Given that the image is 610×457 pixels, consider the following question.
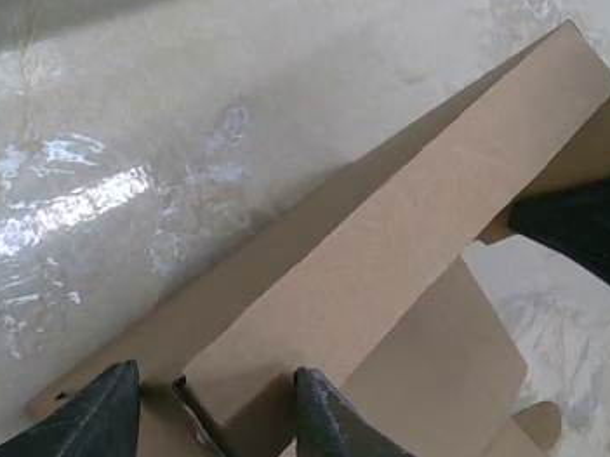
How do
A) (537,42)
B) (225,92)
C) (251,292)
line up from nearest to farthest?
(251,292) → (537,42) → (225,92)

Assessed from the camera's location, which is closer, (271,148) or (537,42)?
(537,42)

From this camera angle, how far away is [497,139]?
20.2 cm

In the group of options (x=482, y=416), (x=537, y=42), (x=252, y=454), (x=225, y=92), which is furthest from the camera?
(x=482, y=416)

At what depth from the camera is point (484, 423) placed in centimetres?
35.7

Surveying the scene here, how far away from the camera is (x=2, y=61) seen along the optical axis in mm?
252

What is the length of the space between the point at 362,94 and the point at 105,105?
0.146 meters

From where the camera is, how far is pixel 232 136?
30.9 cm

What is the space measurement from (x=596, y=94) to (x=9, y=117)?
0.208 metres

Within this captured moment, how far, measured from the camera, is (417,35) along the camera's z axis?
0.402 meters

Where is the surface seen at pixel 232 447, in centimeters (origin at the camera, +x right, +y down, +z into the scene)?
(-1.5, 4.4, 13.3)

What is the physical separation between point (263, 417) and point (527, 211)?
185 millimetres

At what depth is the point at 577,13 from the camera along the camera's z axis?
519 mm

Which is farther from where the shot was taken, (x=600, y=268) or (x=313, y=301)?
(x=600, y=268)

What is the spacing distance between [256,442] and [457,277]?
0.252m

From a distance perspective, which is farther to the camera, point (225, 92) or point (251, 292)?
point (225, 92)

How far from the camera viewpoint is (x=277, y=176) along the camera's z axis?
0.321 m

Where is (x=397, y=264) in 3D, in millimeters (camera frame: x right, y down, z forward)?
(22, 9, 170)

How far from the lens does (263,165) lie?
31.7 centimetres

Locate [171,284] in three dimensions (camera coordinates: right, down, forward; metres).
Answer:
(-0.056, 0.023, 0.276)

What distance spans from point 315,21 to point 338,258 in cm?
22.5

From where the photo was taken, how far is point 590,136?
262mm
